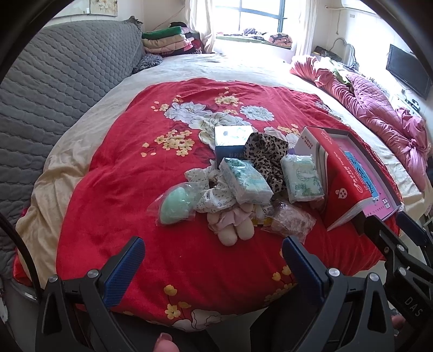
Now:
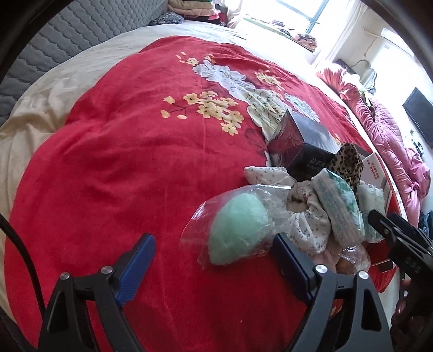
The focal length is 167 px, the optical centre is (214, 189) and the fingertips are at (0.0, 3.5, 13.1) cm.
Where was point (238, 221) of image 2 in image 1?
[170, 201]
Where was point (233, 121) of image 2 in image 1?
[186, 147]
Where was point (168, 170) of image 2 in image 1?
[144, 183]
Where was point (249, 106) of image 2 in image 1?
[201, 131]
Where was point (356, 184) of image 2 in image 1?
[278, 159]
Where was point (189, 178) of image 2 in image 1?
[155, 185]
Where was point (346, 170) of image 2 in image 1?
[259, 152]
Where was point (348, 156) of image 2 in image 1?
[260, 142]
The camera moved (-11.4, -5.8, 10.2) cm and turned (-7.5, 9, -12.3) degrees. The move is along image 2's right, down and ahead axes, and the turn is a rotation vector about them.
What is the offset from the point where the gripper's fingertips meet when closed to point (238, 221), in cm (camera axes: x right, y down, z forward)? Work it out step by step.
In image 1: (170, 201)
Lens distortion: small
Corrected for the turn = (170, 201) rotated by (7.5, -9, 12.3) degrees = (141, 166)
Parallax in x = 141 - 238 = -97 px
Pixels from centre = 141 - 214 = -73 px
Depth = (focal length * move right - pixels from centre * move ahead) / parallax = (167 * (-11.4) - (-73) * 10.2) / (-97) = (-1903.8 - (-744.6)) / (-97) = -1159.2 / (-97) = 12.0 cm
Right of the camera = (x - centre x) * depth / focal length = (238 - 214) * 12.0 / 167 = 1.7 cm
Down from the camera = (y - centre y) * depth / focal length = (221 - 189) * 12.0 / 167 = 2.3 cm
Offset = (right, down, depth) - fingertips = (1.7, 2.3, 12.0) - (0.0, 3.5, 13.1) = (1.7, -1.2, -1.1) cm
Between the fingers? maybe
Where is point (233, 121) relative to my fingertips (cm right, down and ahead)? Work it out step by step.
In image 1: (186, 147)
Lens distortion: small
Corrected for the turn = (186, 147) rotated by (7.5, -9, 12.3) degrees = (169, 112)
Parallax in x = 169 - 233 = -64 px
Pixels from centre = 169 - 214 = -45 px
Depth = (focal length * move right - pixels from centre * move ahead) / parallax = (167 * (-11.4) - (-45) * 10.2) / (-64) = (-1903.8 - (-459)) / (-64) = -1444.8 / (-64) = 22.6 cm
Right of the camera ≈ 2.7 cm
Down from the camera ≈ -9.7 cm
Offset = (right, down, depth) - fingertips = (2.7, -9.7, 22.6) - (0.0, 3.5, 13.1) = (2.7, -13.2, 9.5) cm
Between the fingers? no
